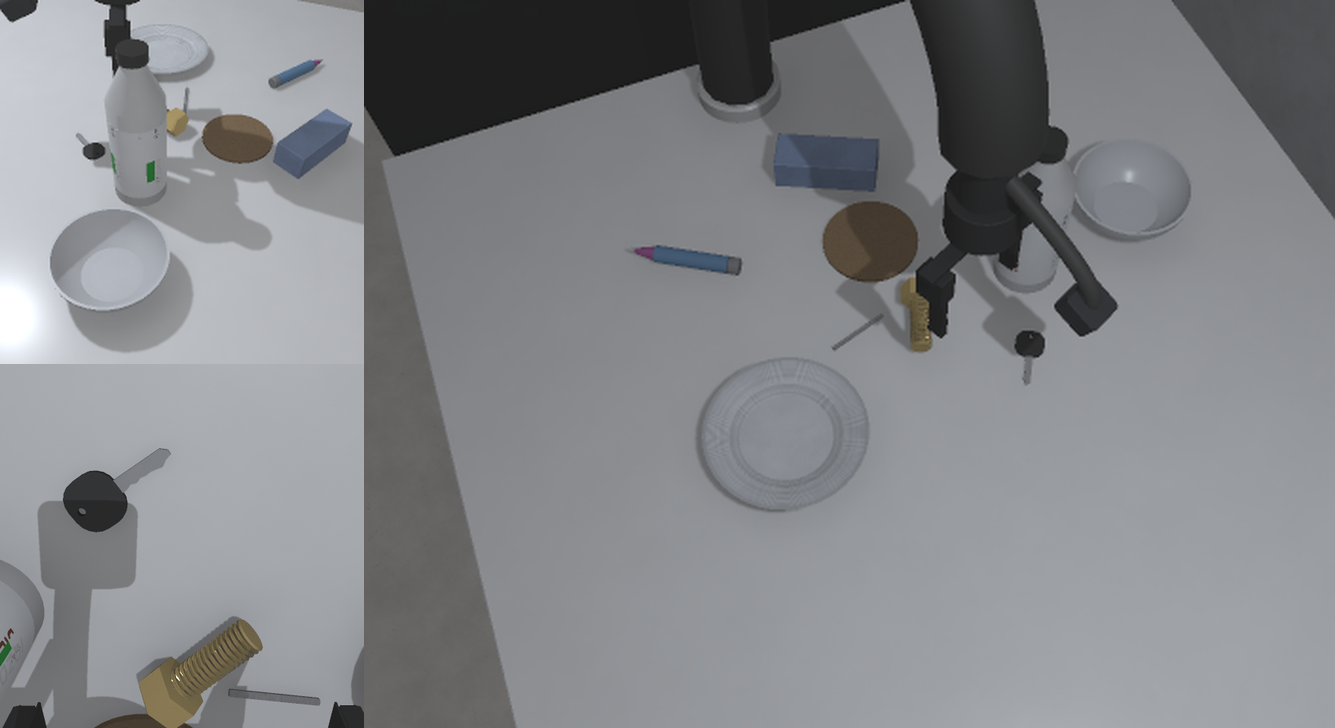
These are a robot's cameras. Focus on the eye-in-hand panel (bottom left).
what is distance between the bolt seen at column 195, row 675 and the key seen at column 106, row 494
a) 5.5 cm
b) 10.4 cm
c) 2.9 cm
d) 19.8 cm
b
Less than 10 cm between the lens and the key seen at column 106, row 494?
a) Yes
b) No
b
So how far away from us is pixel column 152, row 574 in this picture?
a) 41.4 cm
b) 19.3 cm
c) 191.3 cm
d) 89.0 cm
b
